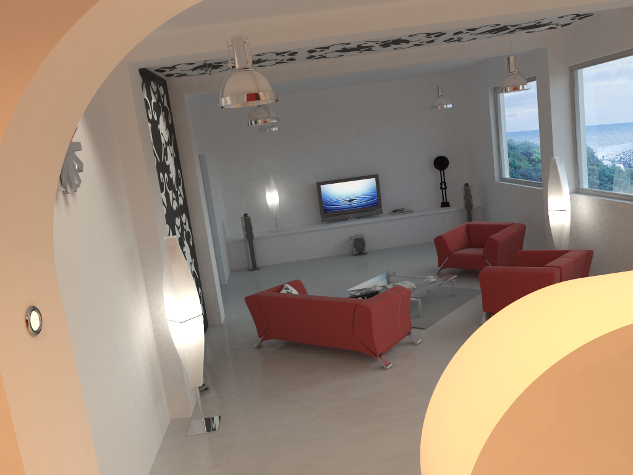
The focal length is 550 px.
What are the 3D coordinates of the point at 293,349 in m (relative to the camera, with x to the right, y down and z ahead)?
(-0.28, 1.35, 6.65)

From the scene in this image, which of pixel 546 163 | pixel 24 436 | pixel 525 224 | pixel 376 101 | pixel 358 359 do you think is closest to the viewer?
pixel 24 436

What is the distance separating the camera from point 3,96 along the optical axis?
1488 millimetres

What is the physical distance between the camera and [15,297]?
1752mm

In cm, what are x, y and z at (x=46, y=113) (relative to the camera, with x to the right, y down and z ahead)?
(-84, -38, 169)

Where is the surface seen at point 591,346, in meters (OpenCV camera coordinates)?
(0.86, 0.34, 1.72)

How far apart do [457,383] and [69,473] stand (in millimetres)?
1453

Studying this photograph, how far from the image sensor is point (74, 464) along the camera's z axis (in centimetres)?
200

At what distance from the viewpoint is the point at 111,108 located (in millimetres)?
4760

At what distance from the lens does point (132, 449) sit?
409 centimetres

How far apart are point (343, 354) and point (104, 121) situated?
355cm

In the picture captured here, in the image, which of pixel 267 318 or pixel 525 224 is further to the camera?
pixel 525 224

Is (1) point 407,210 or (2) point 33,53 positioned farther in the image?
(1) point 407,210

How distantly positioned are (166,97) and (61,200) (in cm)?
419

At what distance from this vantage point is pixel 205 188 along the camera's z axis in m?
10.2

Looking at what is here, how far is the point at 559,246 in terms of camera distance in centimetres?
773

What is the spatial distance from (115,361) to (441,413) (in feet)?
8.88

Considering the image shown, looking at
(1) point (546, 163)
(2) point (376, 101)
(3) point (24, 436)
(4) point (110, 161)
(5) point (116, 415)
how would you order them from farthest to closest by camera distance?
(2) point (376, 101) > (1) point (546, 163) > (4) point (110, 161) > (5) point (116, 415) > (3) point (24, 436)

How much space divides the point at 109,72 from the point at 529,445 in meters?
1.91

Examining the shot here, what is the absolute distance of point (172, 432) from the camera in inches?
197

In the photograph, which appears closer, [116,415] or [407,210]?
[116,415]

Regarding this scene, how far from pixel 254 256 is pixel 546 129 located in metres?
6.01

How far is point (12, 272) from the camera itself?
5.70ft
